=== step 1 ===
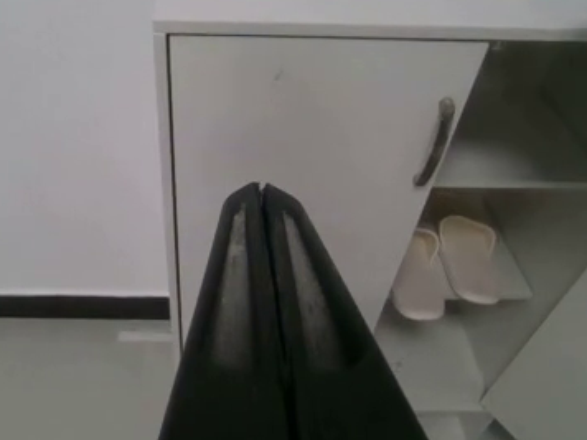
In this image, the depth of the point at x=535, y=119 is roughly 75.1 centimetres.
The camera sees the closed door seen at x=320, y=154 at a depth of 48.7 centimetres.
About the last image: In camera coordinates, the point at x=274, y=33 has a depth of 39.8 centimetres.
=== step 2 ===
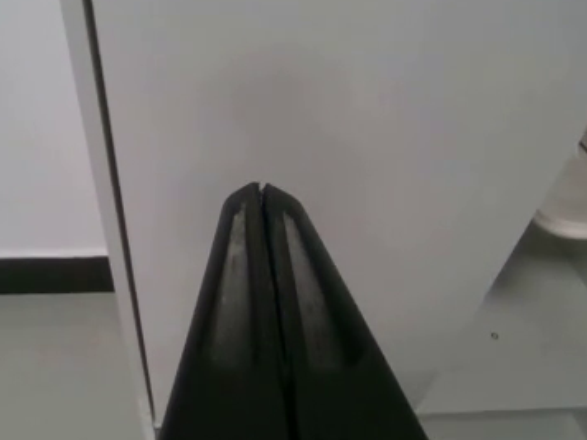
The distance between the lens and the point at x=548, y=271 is 67.8 centimetres.
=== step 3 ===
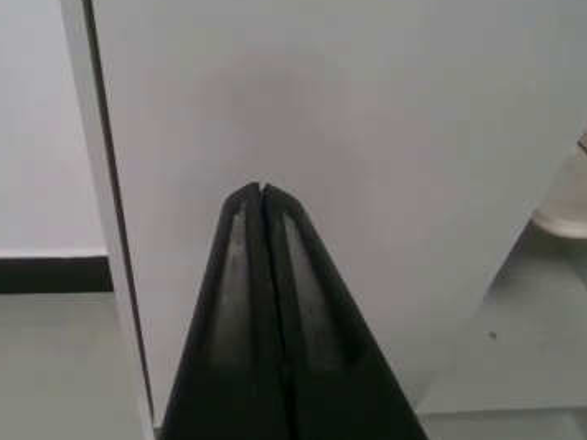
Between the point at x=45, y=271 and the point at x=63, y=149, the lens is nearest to the point at x=63, y=149.
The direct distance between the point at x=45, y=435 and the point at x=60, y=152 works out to 33.0 centimetres.
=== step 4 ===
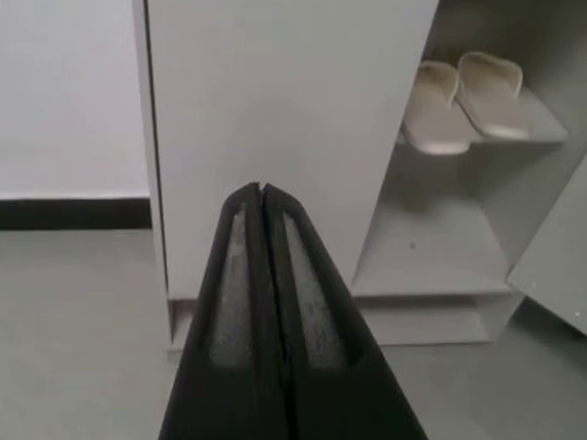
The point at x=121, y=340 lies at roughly 81.5 centimetres from the camera.
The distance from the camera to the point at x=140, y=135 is 83.5 centimetres.
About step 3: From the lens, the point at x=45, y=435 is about 59.4 centimetres away.
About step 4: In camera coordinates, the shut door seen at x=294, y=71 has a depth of 49.9 centimetres.
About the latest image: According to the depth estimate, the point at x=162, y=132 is 51.3 centimetres from the camera.
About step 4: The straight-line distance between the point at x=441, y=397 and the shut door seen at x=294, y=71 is 57.6 centimetres.
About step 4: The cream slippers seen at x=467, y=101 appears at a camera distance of 71.6 centimetres.
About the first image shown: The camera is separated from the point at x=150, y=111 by 74.8 centimetres.
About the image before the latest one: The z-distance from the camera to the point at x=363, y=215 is 31.1 centimetres.
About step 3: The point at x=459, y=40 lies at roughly 24.4 centimetres from the camera.
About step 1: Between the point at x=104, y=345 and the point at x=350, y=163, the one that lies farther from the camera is the point at x=104, y=345.
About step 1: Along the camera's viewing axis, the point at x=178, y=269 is 55.6 centimetres out.
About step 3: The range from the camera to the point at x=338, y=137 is 26.8 centimetres.
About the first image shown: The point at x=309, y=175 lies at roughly 50.2 centimetres from the camera.
